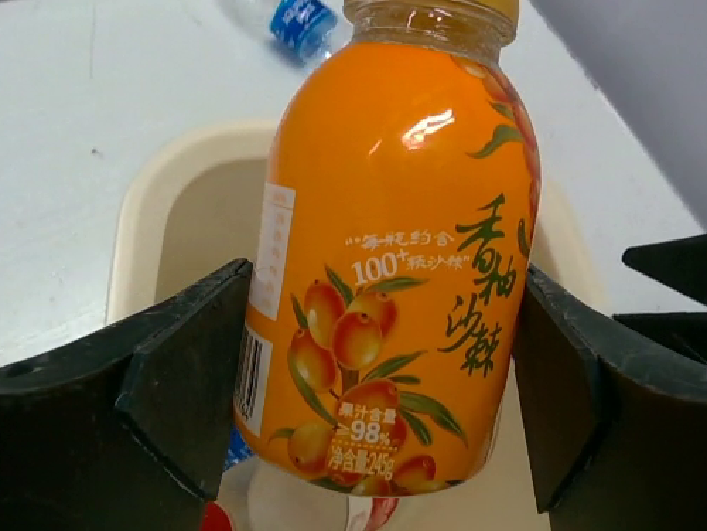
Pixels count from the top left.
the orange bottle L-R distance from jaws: Right by 0.6 centimeters
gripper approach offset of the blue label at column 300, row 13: 40.4 centimeters
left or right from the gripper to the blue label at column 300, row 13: Left
